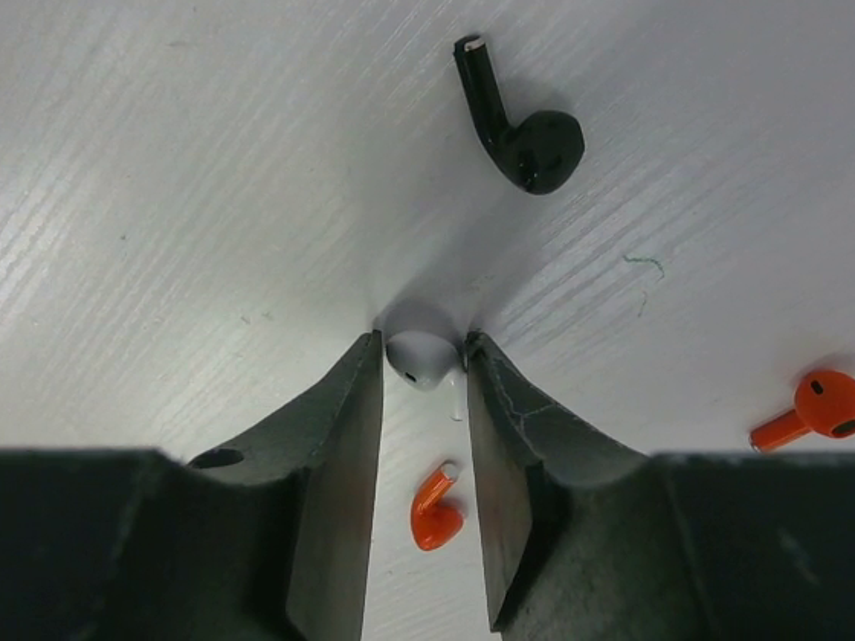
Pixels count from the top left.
Give your best guess for how wide the white earbud @ <423, 357> is.

15 millimeters.

Which sits closer to the camera, the black earbud @ <539, 151> or the white earbud @ <423, 357>, in this frame?

The black earbud.

